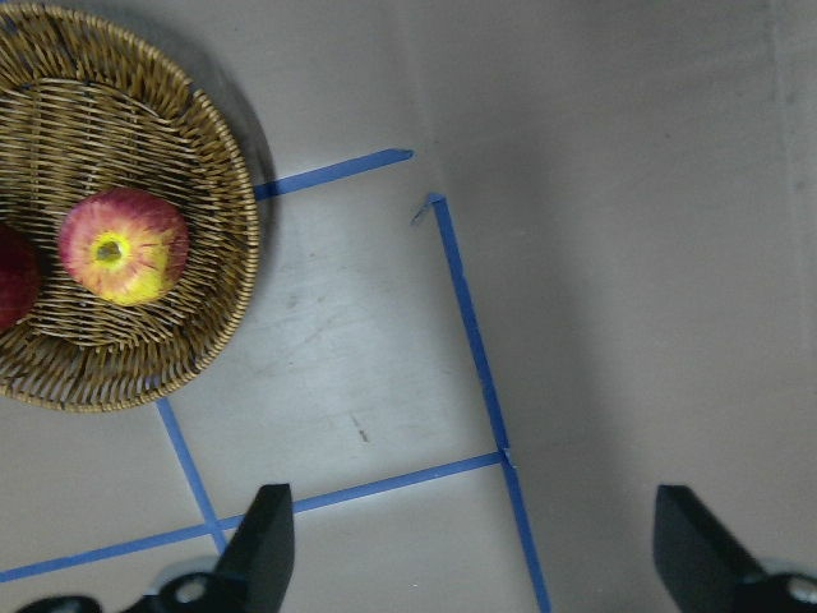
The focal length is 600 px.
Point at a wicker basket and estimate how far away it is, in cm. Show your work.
Position in the image: (100, 114)
Edge pixels: (129, 33), (129, 406)
Apparent size = 406 − 33 = 373 px
True size ≈ 23.1 cm
Distance from the camera = focal length × true size / apparent size = 600 × 23.1 / 373 = 37.2 cm
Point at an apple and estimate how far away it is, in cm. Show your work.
Position in the image: (123, 242)
Edge pixels: (98, 295), (148, 194)
Apparent size = √((148 − 98)² + (295 − 194)²) = 113 px
True size ≈ 6.5 cm
Distance from the camera = focal length × true size / apparent size = 600 × 6.5 / 113 = 34.5 cm
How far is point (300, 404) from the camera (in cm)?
44.2
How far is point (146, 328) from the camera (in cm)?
41.7
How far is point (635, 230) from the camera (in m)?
0.409
